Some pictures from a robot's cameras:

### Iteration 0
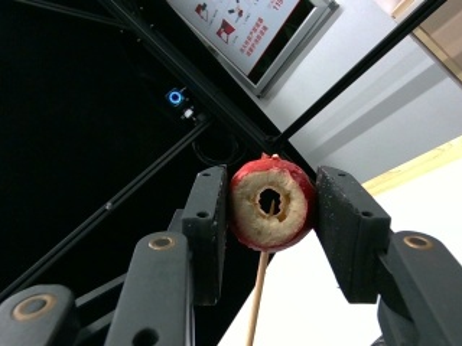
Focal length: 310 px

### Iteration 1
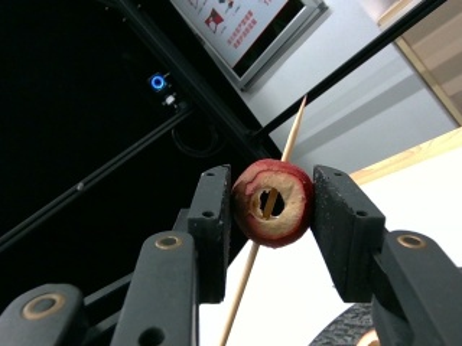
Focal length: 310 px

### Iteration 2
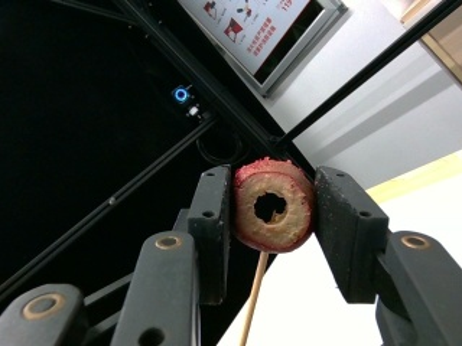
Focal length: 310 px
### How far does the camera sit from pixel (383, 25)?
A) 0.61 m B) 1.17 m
B) 1.17 m

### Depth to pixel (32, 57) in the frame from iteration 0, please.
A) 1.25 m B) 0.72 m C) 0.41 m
A) 1.25 m

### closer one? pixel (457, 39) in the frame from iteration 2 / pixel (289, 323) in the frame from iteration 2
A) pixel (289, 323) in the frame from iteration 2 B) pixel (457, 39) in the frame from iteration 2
A) pixel (289, 323) in the frame from iteration 2

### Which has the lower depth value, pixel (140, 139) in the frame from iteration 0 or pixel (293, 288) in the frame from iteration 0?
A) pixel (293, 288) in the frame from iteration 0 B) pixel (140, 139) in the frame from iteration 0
A) pixel (293, 288) in the frame from iteration 0

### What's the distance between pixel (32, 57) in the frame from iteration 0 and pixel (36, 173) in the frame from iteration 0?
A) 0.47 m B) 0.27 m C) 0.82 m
A) 0.47 m

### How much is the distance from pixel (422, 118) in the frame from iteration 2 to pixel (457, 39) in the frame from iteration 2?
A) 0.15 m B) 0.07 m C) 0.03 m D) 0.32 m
D) 0.32 m

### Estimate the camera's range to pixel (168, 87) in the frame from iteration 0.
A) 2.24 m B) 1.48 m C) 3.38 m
B) 1.48 m

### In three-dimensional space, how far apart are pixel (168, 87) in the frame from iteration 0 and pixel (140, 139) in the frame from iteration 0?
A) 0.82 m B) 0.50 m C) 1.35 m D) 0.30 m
D) 0.30 m

